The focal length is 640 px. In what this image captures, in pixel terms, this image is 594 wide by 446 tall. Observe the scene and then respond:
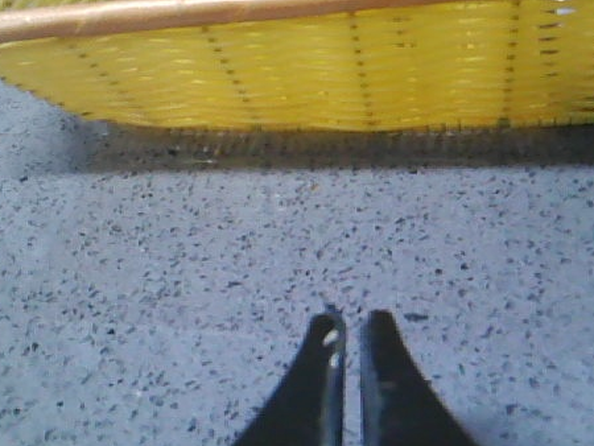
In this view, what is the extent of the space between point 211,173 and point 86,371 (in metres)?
0.088

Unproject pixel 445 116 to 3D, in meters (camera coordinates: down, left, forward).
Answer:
(-0.038, -0.053, 0.225)

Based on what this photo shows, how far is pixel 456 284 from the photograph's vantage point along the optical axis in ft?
0.597

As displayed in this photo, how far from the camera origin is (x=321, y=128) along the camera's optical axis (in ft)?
0.793

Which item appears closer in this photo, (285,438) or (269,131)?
(285,438)

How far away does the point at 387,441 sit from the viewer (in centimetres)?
7.5

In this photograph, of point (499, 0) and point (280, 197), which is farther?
point (280, 197)

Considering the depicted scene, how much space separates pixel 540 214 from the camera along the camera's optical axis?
0.648ft

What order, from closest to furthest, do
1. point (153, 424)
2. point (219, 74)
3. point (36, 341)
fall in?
1. point (153, 424)
2. point (36, 341)
3. point (219, 74)

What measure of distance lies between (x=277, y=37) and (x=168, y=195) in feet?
0.246

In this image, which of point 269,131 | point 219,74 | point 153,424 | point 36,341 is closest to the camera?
point 153,424

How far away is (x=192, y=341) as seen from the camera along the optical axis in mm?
183

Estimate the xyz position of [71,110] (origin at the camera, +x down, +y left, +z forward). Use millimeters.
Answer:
(-44, 88, 259)

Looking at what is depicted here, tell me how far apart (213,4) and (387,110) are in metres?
0.073

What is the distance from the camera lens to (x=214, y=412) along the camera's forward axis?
0.542 ft

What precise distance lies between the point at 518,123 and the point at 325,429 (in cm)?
17.3

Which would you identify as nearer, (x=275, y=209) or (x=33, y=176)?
(x=275, y=209)

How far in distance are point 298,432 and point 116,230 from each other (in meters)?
0.161

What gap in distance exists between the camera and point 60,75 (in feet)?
0.750

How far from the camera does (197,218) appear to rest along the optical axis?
224 mm

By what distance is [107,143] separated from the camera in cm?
27.2

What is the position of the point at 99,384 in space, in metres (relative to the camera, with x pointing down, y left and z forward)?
(0.042, 0.051, 0.178)

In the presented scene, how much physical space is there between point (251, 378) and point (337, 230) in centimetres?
5.8
